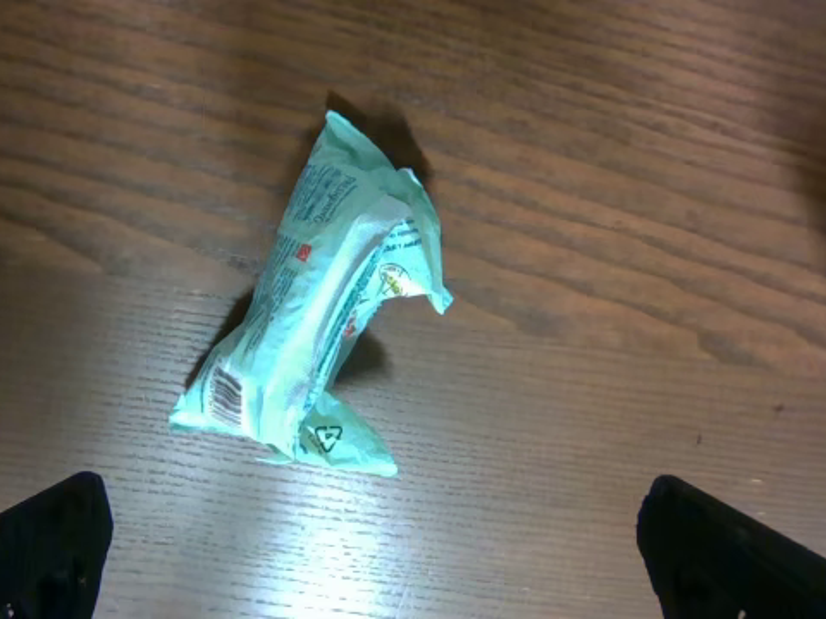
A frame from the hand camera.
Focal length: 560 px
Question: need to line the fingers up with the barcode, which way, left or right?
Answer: left

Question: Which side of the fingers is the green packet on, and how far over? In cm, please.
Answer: left by 0.4

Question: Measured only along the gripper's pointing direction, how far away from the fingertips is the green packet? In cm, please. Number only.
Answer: 8.7

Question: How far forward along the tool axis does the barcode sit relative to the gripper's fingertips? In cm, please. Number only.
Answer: 8.1

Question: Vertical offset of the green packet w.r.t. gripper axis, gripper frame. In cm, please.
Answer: up by 1.3

